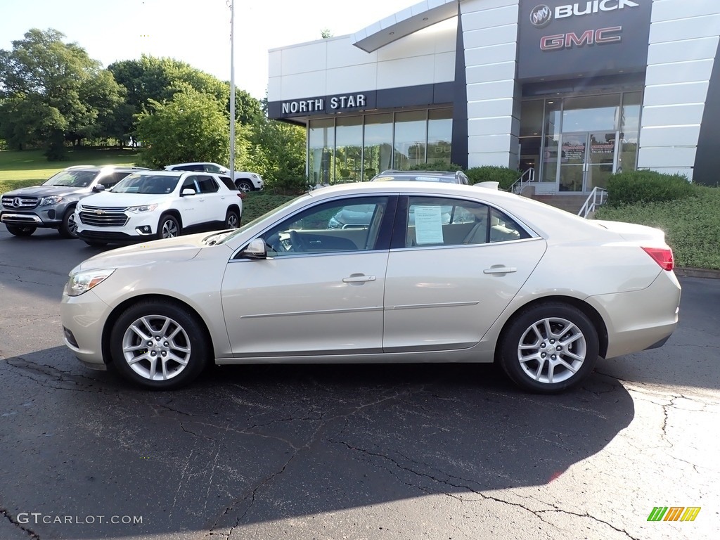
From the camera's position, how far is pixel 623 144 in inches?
756

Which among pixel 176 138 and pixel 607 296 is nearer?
pixel 607 296

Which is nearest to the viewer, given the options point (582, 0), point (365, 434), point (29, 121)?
point (365, 434)

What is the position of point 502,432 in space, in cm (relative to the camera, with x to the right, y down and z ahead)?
(94, 107, 361)

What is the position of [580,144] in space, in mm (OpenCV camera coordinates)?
(8050, -4583, 19891)

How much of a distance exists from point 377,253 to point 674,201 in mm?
12821

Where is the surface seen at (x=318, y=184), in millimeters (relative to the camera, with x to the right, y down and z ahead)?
(-1901, -3948, 25172)

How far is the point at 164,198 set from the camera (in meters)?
11.6

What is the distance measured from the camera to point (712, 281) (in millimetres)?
9375

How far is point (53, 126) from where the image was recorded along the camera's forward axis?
6331 cm

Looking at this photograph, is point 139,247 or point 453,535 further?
point 139,247

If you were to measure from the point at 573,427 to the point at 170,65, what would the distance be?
85.2 m

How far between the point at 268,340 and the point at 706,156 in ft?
54.5

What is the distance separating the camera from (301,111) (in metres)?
23.7

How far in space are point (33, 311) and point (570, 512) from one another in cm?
626

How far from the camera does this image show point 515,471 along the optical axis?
315cm

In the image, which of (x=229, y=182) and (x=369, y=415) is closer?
(x=369, y=415)

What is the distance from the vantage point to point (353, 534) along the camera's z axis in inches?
102

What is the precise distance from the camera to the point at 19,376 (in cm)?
447

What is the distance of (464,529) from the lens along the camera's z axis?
264 centimetres

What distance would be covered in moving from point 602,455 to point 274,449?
2012 millimetres

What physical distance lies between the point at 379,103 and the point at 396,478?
2018cm

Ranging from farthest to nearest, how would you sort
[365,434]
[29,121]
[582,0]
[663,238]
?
[29,121], [582,0], [663,238], [365,434]
